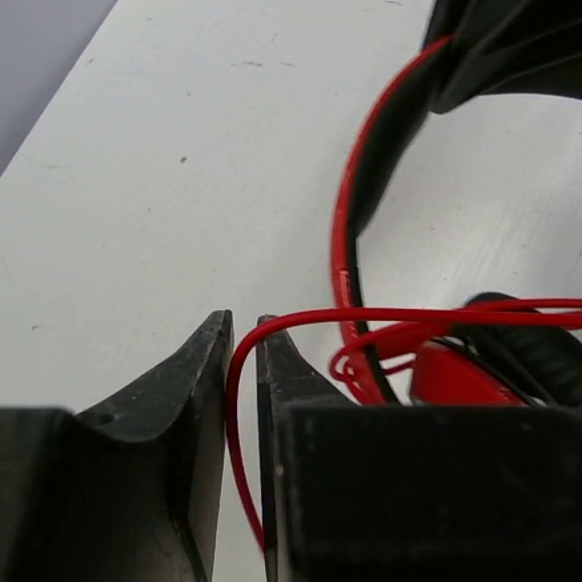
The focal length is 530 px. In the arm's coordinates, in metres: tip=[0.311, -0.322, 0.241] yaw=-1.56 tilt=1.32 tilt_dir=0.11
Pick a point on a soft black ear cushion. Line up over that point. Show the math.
Soft black ear cushion: pixel (566, 357)
Spot straight below the gripper: (384, 421)
Gap right in the image ≈ 0.084 m
Gap up in the image ≈ -0.009 m (measured parallel to the ground, though from here the point appears above the landing spot)
Image right, in the arm's axes = (cos(yaw), sin(yaw)) = (cos(-1.56), sin(-1.56)) = (0.011, -1.000)
Image up, in the arm's axes = (-sin(yaw), cos(yaw)) = (1.000, 0.011)
Move = gap right · image right + gap up · image up = 0.084 · (0.011, -1.000) + (-0.009) · (1.000, 0.011) = (-0.008, -0.084) m
New position = tip + move = (0.311, -0.322) + (-0.008, -0.084) = (0.303, -0.406) m
Length of the move = √((-0.008)² + (-0.084)²) = 0.084 m
Lined up before moving (within 0.02 m)? 0.084 ≥ 0.02, so no
